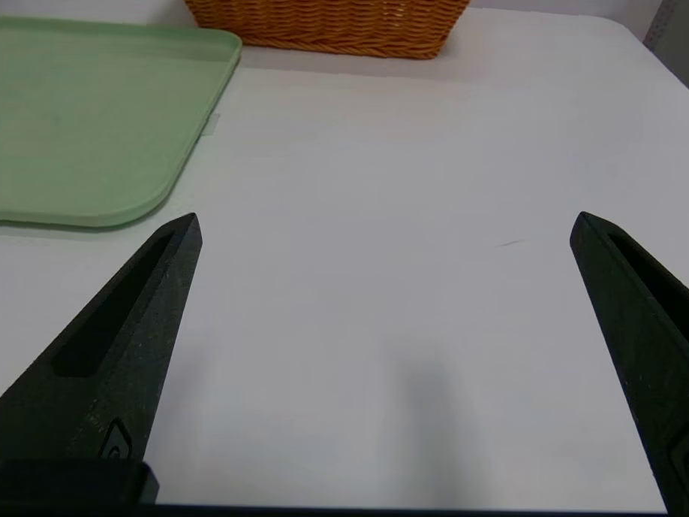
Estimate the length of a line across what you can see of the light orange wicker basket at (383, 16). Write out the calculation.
Actual size ≈ 23.4 cm
Edges: (194, 17), (458, 17)
Size in pixels = 458 − 194 = 264 px
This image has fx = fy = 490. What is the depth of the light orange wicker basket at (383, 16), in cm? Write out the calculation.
Depth = focal length × actual size / size in pixels = 490 × 23.4 / 264 = 43.4 cm
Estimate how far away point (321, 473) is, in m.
0.18
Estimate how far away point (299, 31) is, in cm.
44.0
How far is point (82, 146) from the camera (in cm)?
32.0
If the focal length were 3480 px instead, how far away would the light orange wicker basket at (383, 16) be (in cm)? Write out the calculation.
Depth = focal length × actual size / size in pixels = 3480 × 23.4 / 264 = 308.5 cm
